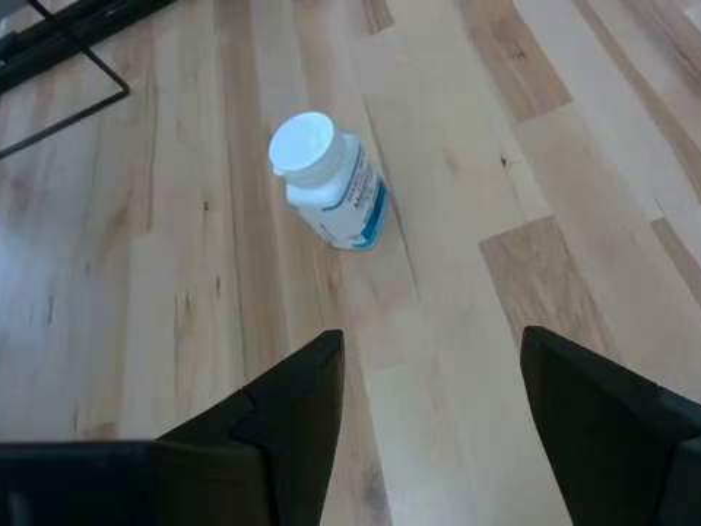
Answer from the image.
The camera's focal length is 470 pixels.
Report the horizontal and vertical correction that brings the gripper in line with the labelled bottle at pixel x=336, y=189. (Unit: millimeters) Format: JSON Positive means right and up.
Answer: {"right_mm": -39, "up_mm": 7}
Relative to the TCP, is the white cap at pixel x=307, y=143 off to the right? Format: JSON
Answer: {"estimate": false}
